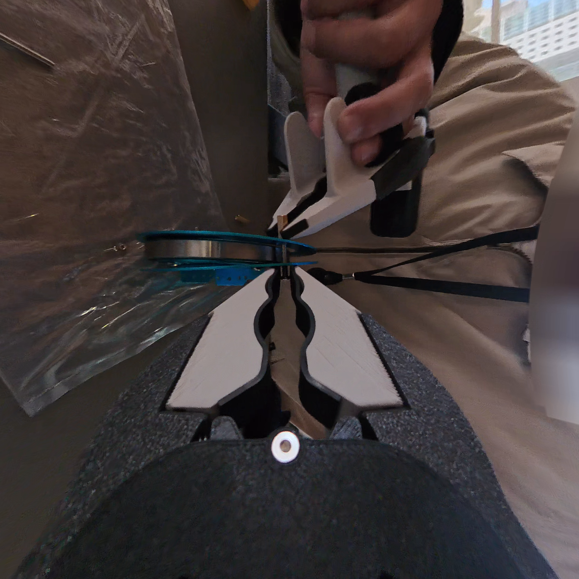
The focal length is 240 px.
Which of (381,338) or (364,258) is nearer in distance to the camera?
(381,338)

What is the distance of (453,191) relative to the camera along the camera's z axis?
0.294 m

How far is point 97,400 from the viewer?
159 mm

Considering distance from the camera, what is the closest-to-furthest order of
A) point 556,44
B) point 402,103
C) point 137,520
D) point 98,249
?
point 137,520, point 402,103, point 98,249, point 556,44

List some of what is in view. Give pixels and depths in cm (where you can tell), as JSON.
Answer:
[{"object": "crumpled clear plastic bag", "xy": [78, 156]}, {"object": "standoff", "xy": [283, 219], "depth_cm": 14.6}, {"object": "silver ring", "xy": [188, 249]}]

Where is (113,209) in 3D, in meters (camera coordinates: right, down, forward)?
(-0.119, -0.054, 0.164)

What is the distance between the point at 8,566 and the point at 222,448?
0.616 ft

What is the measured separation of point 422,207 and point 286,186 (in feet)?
0.617

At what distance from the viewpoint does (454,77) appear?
0.310m

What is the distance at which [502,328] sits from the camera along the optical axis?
26.9cm

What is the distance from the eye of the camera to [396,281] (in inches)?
12.26

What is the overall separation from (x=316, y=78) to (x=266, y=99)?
0.534 ft

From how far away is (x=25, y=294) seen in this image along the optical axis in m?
0.130

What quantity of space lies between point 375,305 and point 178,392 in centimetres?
29.9

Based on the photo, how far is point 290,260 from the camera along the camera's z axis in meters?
0.328

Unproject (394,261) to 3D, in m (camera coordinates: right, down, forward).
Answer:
(0.138, -0.037, 0.319)

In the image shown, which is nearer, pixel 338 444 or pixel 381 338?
pixel 338 444

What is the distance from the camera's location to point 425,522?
42mm
